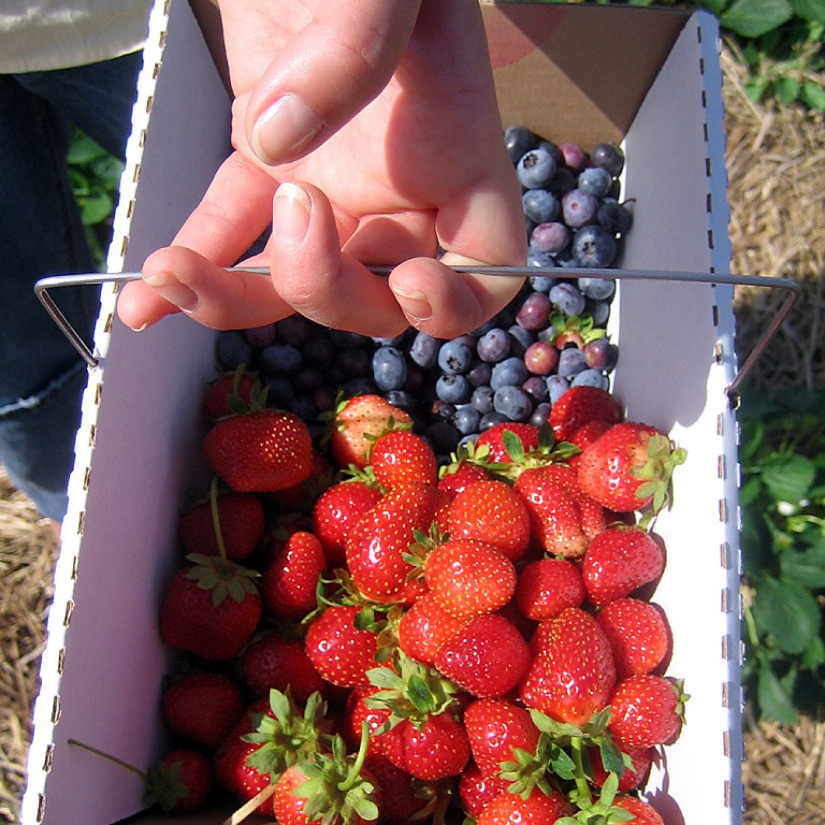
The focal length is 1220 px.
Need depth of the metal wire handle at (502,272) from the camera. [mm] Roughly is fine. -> The metal wire handle at (502,272) appears at a camera distance of 358 millimeters.
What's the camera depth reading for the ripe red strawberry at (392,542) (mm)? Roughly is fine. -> Measured from the camera, the ripe red strawberry at (392,542) is 421 millimeters away.
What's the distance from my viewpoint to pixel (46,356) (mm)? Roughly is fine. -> Pixel (46,356) sits 531 millimeters from the camera.
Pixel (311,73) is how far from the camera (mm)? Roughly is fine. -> The picture puts pixel (311,73) at a depth of 312 millimeters.
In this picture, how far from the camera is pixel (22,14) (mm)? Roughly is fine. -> The estimated depth of pixel (22,14) from the camera is 441 millimeters.
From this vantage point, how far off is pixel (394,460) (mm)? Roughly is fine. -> Pixel (394,460) has a depth from the camera of 453 millimeters.
